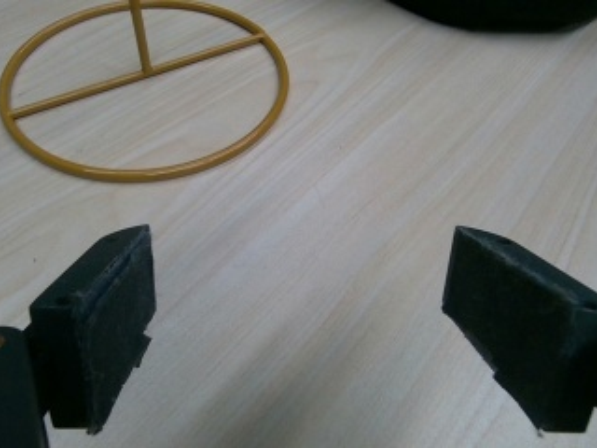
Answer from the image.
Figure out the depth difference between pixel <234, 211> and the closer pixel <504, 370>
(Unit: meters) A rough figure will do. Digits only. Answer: 0.10
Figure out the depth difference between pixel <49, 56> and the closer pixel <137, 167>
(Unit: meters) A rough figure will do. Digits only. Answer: 0.04
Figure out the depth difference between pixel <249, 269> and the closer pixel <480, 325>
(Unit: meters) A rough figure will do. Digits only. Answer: 0.08
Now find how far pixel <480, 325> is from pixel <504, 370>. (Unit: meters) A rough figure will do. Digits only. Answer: 0.01
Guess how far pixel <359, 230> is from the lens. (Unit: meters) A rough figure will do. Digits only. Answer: 0.19
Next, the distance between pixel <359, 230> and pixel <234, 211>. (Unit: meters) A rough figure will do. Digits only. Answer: 0.06
